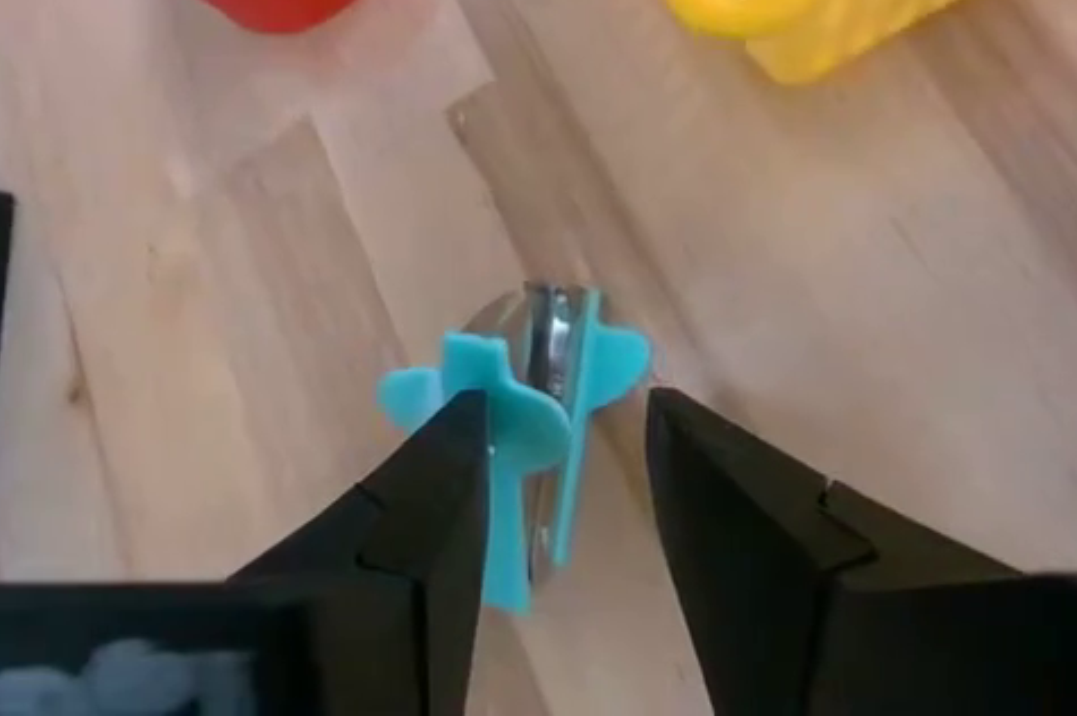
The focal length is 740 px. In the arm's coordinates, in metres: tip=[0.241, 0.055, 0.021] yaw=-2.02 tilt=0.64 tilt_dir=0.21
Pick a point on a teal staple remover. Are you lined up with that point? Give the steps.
Teal staple remover: pixel (554, 363)
Going straight down, the gripper lands at: (583, 433)
Error right in the image ~ -0.007 m
Error up in the image ~ 0.011 m
Image right, in the arm's axes = (cos(yaw), sin(yaw)) = (cos(-2.02), sin(-2.02)) = (-0.434, -0.901)
Image up, in the arm's axes = (-sin(yaw), cos(yaw)) = (0.901, -0.434)
Move = error right * image right + error up * image up = -0.007 * (-0.434, -0.901) + 0.011 * (0.901, -0.434) = (0.013, 0.002) m
New position = tip + move = (0.241, 0.055) + (0.013, 0.002) = (0.254, 0.057) m
Length of the move = sqrt(0.013**2 + 0.002**2) = 0.013 m
Lined up (within 0.02 m)? 0.013 < 0.02, so yes
